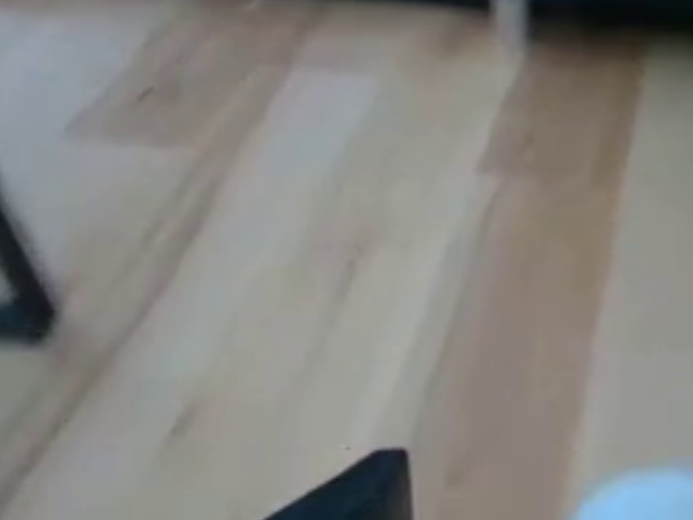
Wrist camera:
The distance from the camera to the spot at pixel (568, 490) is 181 mm.
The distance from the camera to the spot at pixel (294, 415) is 209 mm.
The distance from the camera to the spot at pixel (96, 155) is 300 mm.
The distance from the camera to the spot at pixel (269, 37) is 348 mm.
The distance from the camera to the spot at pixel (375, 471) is 98 mm.
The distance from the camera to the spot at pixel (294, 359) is 222 mm.
